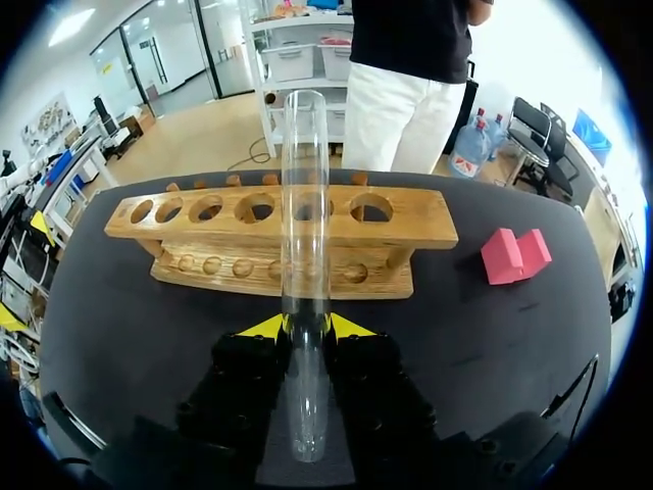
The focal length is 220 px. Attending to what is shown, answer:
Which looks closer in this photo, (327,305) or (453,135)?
(327,305)

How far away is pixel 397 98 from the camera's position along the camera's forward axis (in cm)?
44.3

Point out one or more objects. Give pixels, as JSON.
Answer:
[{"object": "light wooden rack", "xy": [204, 245]}, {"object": "clear glass test tube", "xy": [306, 204]}]

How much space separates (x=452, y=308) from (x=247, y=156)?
1744mm

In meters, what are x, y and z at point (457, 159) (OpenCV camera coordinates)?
(1.052, -0.566, 1.238)

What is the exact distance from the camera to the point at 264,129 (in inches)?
52.23

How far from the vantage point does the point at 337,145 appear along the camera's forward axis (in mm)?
1471

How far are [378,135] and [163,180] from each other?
1.749ft

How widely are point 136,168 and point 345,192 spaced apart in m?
2.814

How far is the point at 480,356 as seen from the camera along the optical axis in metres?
0.121

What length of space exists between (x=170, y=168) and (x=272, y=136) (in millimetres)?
1106

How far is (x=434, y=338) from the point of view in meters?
0.138

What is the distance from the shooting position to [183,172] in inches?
63.23

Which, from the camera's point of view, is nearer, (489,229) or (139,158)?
(489,229)

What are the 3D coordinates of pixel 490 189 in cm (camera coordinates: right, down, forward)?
(25.3, -6.9, 22.5)

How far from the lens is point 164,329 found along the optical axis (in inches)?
5.96

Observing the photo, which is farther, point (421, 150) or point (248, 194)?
point (421, 150)

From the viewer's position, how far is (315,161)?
0.311 ft
